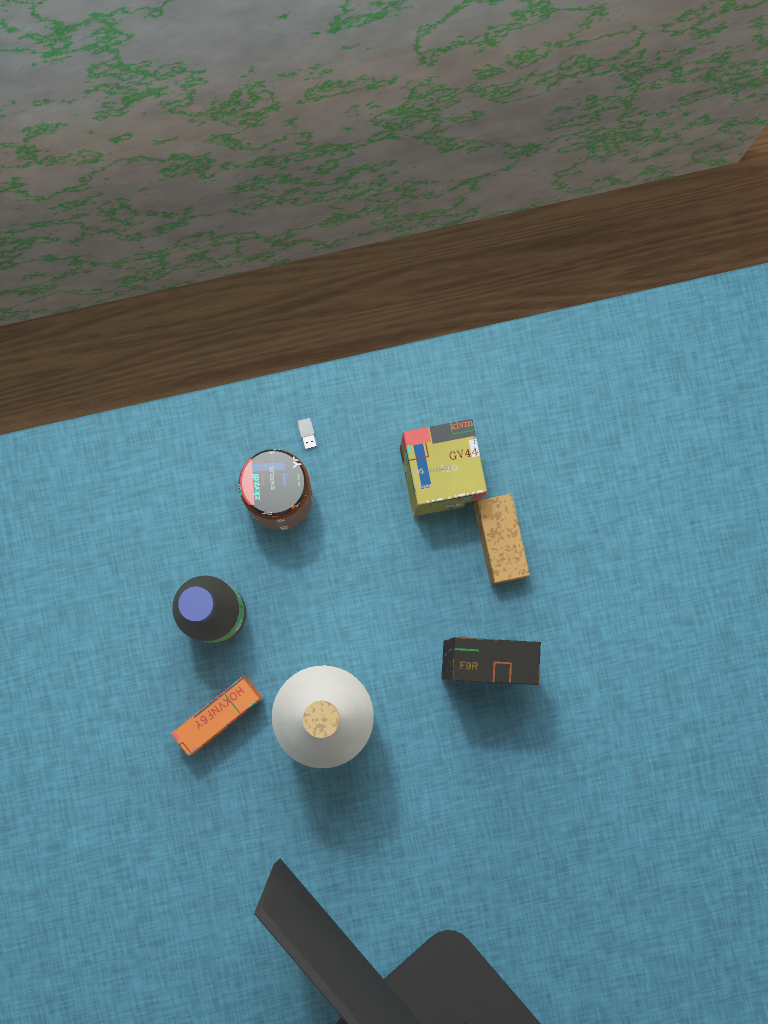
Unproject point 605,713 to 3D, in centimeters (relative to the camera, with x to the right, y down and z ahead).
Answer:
(22.2, 20.2, 168.7)

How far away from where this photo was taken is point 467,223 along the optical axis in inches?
95.94

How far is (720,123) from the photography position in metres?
2.225

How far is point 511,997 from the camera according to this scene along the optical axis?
164.9cm

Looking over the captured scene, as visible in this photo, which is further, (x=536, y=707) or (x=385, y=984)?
(x=536, y=707)

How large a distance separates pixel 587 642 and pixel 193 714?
401 millimetres

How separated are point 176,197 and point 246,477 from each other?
1.869 ft

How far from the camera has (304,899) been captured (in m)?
1.520

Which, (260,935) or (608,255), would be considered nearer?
(260,935)

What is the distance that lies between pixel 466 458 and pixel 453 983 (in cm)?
51.6

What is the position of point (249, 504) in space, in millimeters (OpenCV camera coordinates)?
(-125, -7, 1558)

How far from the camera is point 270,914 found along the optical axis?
4.176ft

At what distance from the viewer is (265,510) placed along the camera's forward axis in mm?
1557

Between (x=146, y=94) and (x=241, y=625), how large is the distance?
0.529 metres

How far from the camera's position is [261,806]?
1.671 metres

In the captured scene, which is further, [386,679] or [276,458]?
[386,679]

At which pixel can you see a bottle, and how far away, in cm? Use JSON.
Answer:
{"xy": [322, 716], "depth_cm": 137.2}

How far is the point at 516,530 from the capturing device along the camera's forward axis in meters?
1.649

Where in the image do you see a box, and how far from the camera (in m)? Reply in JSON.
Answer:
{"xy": [501, 539], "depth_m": 1.648}
